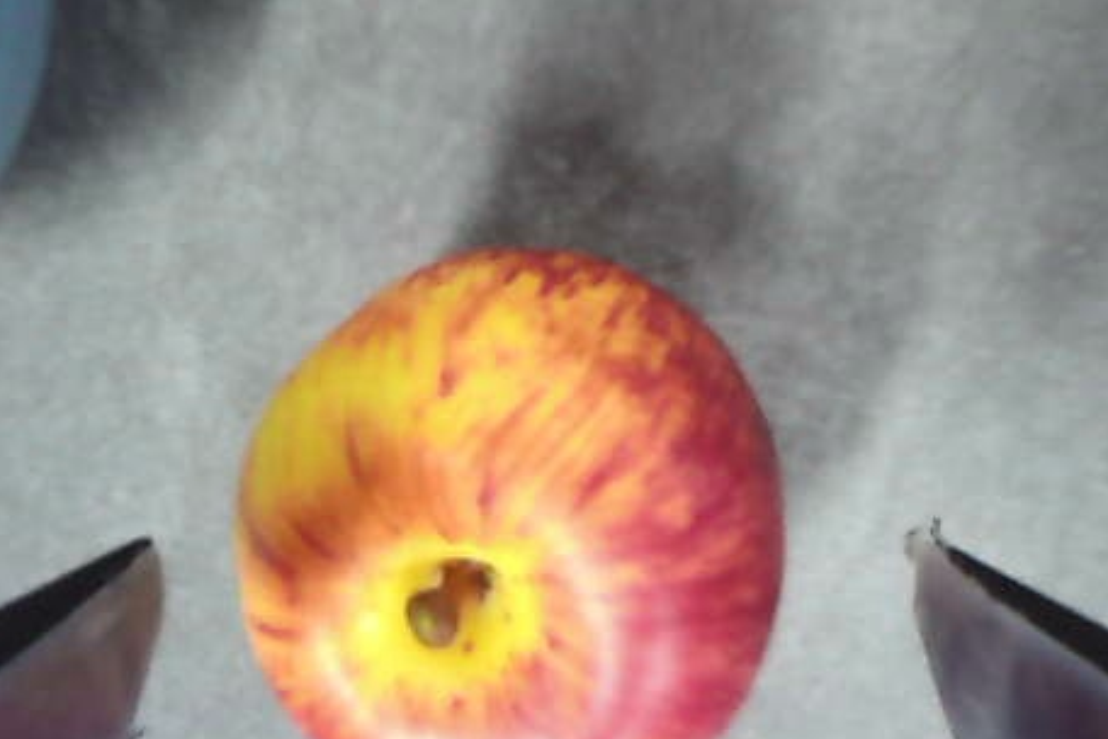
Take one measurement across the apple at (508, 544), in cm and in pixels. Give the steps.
Actual size ≈ 6.6 cm
Opposite edges: (236, 544), (781, 544)
Apparent size = 781 − 236 = 545 px
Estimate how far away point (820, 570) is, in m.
0.191
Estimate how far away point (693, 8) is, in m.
0.173
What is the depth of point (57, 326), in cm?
20.1
